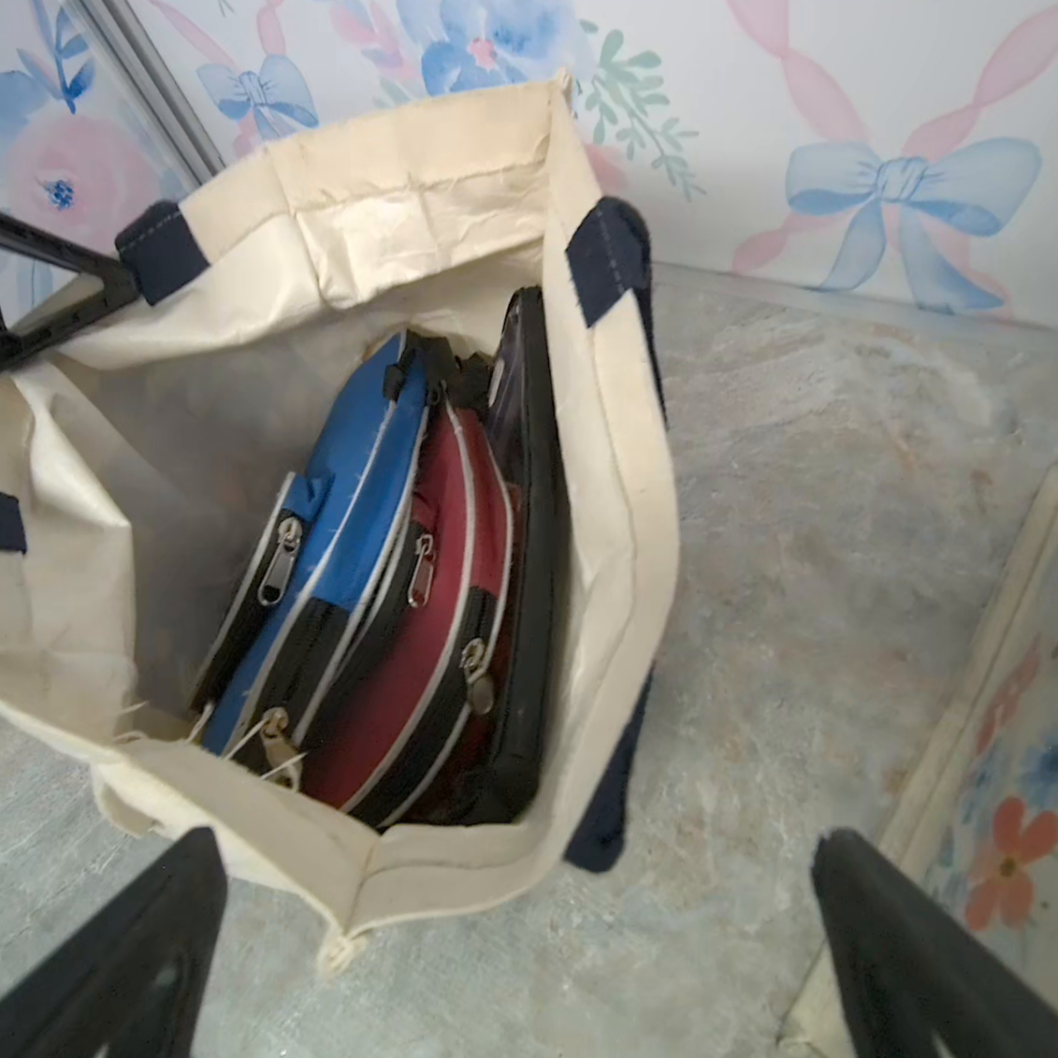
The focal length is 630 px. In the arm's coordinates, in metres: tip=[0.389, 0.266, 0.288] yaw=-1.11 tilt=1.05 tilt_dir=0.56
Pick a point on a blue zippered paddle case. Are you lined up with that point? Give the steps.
Blue zippered paddle case: pixel (338, 526)
Spot straight below the gripper: (635, 923)
Offset right in the image ≈ -0.119 m
Offset up in the image ≈ 0.143 m
Image right, in the arm's axes = (cos(yaw), sin(yaw)) = (cos(-1.11), sin(-1.11)) = (0.445, -0.896)
Image up, in the arm's axes = (-sin(yaw), cos(yaw)) = (0.896, 0.445)
Move = offset right · image right + offset up · image up = -0.119 · (0.445, -0.896) + 0.143 · (0.896, 0.445) = (0.075, 0.170) m
Goal = tip + move = (0.389, 0.266) + (0.075, 0.170) = (0.464, 0.436) m
Distance to move = √(0.075² + 0.170²) = 0.186 m
Lined up (within 0.02 m)? 0.186 ≥ 0.02, so no
